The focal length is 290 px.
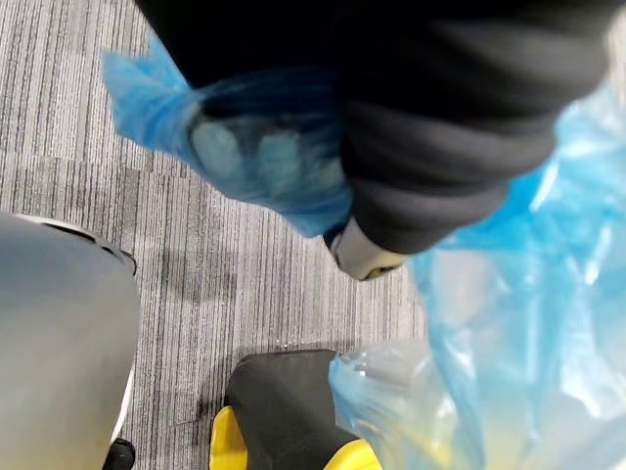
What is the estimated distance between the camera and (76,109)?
52.1 cm

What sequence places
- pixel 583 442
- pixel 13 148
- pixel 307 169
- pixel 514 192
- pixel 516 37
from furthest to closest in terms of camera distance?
pixel 13 148 > pixel 583 442 > pixel 514 192 > pixel 307 169 > pixel 516 37

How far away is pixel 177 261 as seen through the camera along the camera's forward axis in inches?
22.58

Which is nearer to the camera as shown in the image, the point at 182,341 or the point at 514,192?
the point at 514,192

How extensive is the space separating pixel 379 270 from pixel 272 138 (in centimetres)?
5.3

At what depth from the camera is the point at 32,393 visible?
3.97 inches

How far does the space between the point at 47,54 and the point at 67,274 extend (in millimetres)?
615

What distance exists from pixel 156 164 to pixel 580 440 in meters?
0.66

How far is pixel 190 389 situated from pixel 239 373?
9.8 centimetres

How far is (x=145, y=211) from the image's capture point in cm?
55.3

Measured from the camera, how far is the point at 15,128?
482 mm

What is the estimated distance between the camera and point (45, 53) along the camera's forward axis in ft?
1.65

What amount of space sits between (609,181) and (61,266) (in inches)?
9.58

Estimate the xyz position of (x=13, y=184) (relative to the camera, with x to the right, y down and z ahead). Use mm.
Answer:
(-507, -95, 478)

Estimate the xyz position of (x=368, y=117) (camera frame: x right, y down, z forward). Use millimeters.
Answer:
(8, -22, 53)

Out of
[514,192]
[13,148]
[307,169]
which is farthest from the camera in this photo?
[13,148]

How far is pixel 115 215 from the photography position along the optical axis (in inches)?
21.02

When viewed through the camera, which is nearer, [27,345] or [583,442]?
[27,345]

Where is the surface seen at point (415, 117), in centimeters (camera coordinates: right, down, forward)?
(1.5, -2.1, 4.9)

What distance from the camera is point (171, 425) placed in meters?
0.57

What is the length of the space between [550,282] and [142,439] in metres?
0.69

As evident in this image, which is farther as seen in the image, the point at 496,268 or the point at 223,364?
the point at 223,364

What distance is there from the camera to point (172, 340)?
1.866 ft
